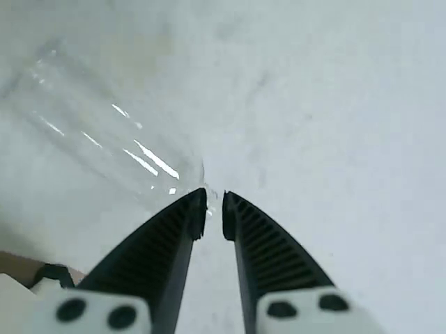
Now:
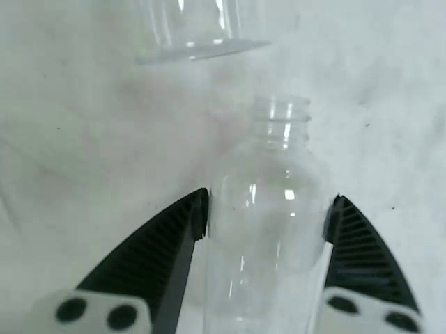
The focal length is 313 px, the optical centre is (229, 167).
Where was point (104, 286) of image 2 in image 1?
on the gripper
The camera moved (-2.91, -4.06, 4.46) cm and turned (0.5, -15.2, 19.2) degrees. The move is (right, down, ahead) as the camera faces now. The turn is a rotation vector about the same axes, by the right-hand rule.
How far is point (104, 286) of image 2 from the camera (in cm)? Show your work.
Same point in image 1: it moves with the camera, so can't triangulate
Depth ≈ 8.4 cm
